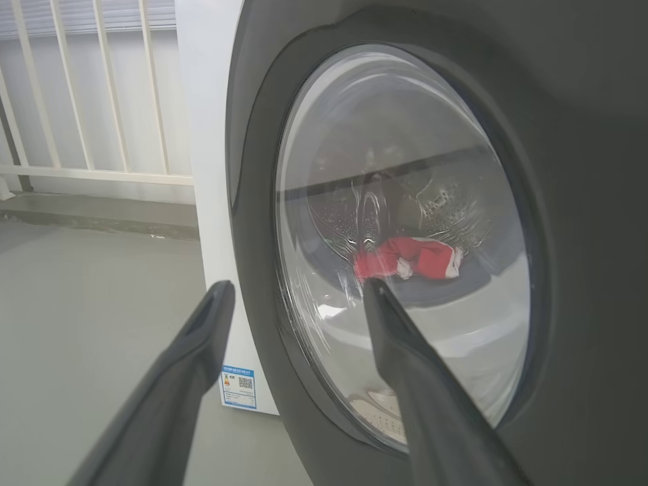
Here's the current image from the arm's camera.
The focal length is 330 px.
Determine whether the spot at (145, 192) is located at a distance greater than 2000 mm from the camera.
no
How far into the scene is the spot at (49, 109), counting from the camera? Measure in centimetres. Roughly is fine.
It's about 108 cm away.
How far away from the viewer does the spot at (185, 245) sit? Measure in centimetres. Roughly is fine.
About 124 cm from the camera.
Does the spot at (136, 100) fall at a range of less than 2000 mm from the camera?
yes
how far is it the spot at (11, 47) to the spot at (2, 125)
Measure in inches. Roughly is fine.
12 in or so.
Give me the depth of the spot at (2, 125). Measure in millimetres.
Approximately 1110 mm.
